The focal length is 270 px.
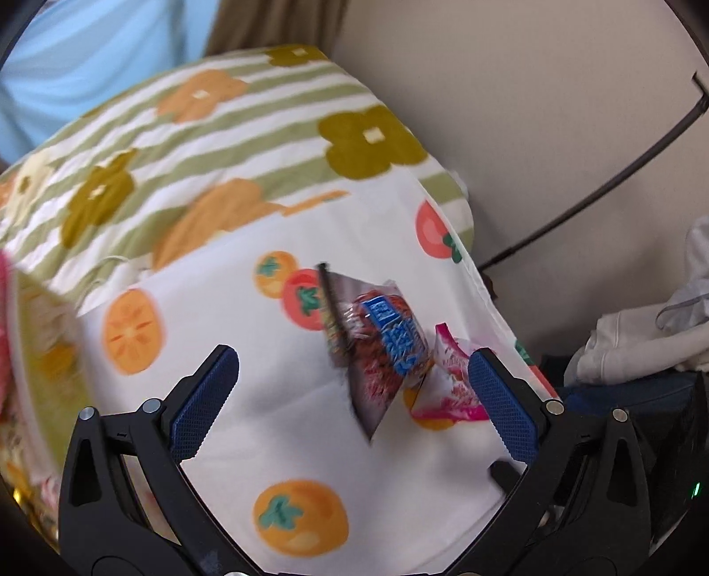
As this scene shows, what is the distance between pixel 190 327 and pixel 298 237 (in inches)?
5.52

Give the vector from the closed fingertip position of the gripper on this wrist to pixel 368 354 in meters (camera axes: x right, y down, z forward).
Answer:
(0.009, 0.014, 0.026)

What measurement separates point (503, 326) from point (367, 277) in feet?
0.463

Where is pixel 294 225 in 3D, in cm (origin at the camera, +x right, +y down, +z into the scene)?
(-6.3, -4.9, 27.8)

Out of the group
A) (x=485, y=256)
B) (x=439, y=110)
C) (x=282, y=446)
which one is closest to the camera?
(x=282, y=446)

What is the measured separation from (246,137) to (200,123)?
0.154m

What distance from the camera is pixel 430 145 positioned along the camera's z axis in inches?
31.53

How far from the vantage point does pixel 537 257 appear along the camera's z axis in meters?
0.646

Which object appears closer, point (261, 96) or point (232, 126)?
point (232, 126)

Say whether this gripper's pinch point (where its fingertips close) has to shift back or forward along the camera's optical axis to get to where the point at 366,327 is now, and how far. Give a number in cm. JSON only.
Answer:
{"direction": "forward", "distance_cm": 3.2}

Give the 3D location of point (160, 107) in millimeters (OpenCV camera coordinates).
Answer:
(-569, -483, 541)

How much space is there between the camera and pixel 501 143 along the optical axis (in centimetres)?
58.9

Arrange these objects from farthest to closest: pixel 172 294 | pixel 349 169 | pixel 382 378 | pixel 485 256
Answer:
1. pixel 485 256
2. pixel 349 169
3. pixel 172 294
4. pixel 382 378

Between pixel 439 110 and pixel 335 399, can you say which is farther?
pixel 439 110

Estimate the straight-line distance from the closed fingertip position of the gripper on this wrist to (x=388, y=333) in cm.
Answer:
4.1

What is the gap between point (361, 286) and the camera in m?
0.178

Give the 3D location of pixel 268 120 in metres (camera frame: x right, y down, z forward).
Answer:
(-0.216, -0.379, 0.586)

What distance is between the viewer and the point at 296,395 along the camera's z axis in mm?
215

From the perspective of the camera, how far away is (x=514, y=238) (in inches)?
26.86

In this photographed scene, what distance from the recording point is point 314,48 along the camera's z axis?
2.653 ft

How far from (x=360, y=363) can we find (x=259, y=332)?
0.115 metres

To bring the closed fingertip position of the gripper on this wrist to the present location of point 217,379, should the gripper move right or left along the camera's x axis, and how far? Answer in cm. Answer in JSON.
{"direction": "left", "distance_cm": 5.0}

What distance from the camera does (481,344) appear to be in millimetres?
246

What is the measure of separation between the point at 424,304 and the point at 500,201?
0.577m

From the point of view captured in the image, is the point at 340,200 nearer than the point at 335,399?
No

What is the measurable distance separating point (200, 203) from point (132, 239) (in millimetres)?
156

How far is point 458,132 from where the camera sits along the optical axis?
68.8 cm
